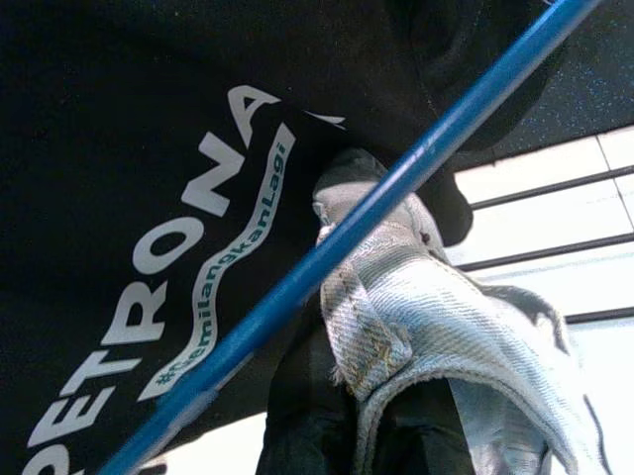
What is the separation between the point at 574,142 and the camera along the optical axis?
80.1 cm

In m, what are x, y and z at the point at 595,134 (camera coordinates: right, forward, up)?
(0.536, 0.786, 0.200)

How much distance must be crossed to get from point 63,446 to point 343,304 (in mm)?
197

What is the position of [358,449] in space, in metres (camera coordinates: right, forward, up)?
(0.005, 0.060, -0.032)

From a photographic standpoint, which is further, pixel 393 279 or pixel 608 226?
pixel 608 226

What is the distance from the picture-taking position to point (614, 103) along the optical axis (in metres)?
0.79

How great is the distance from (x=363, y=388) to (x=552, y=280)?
2.619ft

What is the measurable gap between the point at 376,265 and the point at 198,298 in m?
0.17

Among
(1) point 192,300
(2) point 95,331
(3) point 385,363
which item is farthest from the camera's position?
(1) point 192,300

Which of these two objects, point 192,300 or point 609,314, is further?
point 609,314

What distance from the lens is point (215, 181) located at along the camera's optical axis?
19.3 cm

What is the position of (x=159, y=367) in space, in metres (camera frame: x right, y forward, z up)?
(-0.089, 0.219, -0.072)

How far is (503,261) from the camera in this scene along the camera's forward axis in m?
0.78

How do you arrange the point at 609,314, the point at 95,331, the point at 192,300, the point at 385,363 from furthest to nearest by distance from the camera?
the point at 609,314 → the point at 192,300 → the point at 95,331 → the point at 385,363

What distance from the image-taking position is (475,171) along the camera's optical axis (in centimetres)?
85.6

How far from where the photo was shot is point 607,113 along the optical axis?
0.79m

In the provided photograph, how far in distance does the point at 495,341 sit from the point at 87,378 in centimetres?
18.8

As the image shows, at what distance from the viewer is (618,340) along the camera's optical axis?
2.206 ft

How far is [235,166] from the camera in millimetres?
196

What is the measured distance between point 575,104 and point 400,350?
3.116 feet

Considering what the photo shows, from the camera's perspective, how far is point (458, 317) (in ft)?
0.23

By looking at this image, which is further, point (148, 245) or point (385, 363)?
point (148, 245)

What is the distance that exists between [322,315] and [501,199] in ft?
2.73
